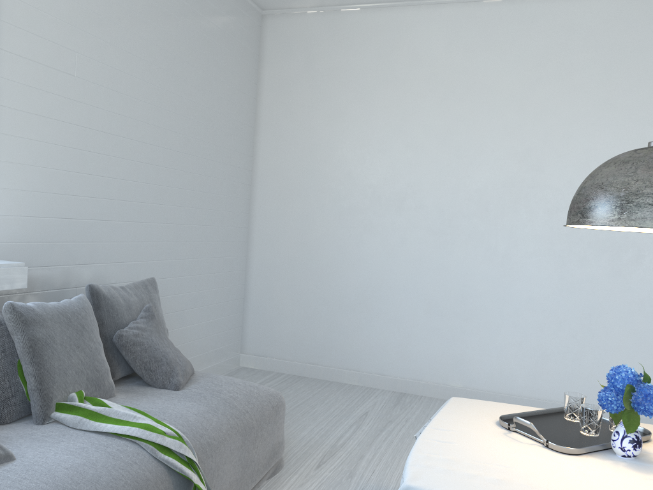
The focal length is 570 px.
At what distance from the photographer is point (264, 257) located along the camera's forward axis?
5.86 m

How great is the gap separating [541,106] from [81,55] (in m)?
3.70

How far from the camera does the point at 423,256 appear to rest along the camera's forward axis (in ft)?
17.5

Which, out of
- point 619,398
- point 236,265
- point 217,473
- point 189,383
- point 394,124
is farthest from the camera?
point 236,265

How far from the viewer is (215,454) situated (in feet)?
9.06

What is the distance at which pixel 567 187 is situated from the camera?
16.1 feet

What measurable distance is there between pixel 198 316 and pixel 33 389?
8.30ft

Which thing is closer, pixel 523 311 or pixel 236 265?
pixel 523 311

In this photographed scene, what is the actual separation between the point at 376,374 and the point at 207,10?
12.0ft

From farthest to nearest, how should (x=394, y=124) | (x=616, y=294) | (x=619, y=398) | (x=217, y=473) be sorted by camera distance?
(x=394, y=124), (x=616, y=294), (x=217, y=473), (x=619, y=398)

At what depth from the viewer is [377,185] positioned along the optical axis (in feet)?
17.9

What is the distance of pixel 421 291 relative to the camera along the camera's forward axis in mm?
5337

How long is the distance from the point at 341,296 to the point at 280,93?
2.15 m

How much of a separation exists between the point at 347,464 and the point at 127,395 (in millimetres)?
1471

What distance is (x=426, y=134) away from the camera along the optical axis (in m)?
5.29

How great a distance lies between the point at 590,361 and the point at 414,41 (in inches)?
130

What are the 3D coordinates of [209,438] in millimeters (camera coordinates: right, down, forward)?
(-578, 905, 2791)

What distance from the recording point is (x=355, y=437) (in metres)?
4.14

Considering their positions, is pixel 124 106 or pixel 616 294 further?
pixel 616 294

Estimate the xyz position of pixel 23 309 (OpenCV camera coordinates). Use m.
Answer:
(-1.42, 0.26, 2.65)

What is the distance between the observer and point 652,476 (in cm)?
203

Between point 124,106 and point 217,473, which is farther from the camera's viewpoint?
point 124,106

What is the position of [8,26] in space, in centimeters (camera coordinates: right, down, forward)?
(-172, -124, 306)
